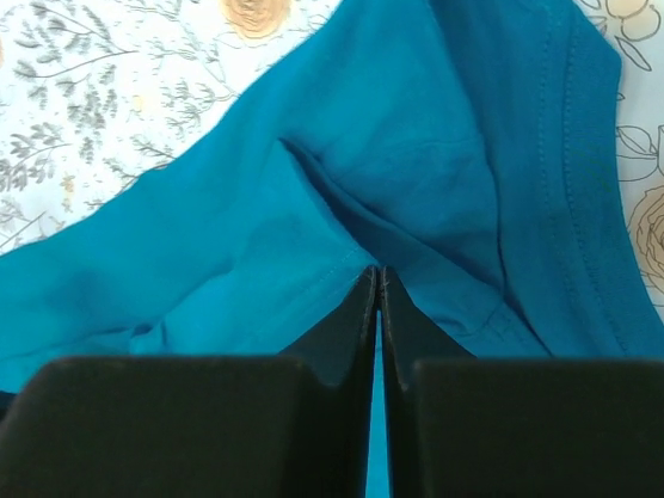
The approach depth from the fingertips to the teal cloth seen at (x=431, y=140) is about 0.037 m.
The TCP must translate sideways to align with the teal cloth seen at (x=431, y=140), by 0.017 m right.
